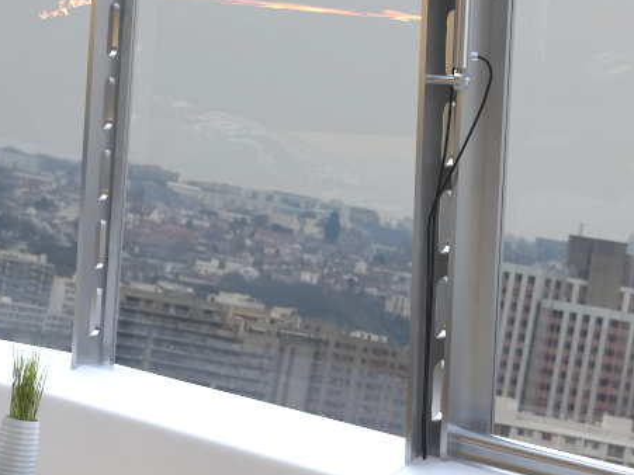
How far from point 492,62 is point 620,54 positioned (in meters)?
0.42

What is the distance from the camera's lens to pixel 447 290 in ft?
13.5

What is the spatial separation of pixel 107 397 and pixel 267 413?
65 centimetres

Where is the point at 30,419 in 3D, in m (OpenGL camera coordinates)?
(-0.89, -0.57, -3.86)

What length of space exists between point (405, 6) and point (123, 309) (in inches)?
73.7

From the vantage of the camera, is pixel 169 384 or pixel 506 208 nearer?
pixel 506 208

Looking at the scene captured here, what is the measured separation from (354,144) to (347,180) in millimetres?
140

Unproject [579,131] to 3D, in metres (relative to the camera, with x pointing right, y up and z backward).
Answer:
(0.84, 0.34, -4.02)

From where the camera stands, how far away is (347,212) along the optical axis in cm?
458

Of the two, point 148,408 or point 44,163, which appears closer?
point 148,408

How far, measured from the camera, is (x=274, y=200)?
4757mm

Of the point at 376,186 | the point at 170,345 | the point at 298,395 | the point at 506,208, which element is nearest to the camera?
the point at 506,208

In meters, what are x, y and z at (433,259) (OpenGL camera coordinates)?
(0.38, -0.07, -4.11)

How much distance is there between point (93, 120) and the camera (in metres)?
4.90

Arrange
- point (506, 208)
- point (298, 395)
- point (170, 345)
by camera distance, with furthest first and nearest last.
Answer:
point (170, 345) > point (298, 395) > point (506, 208)

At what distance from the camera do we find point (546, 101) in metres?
4.07

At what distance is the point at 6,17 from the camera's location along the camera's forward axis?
200 inches

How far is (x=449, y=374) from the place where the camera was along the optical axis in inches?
164

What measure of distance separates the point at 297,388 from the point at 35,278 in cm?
131

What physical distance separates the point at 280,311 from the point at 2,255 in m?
1.34

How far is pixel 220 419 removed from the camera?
4597mm

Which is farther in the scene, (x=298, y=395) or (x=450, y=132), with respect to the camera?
(x=298, y=395)

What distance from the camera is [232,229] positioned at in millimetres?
4895
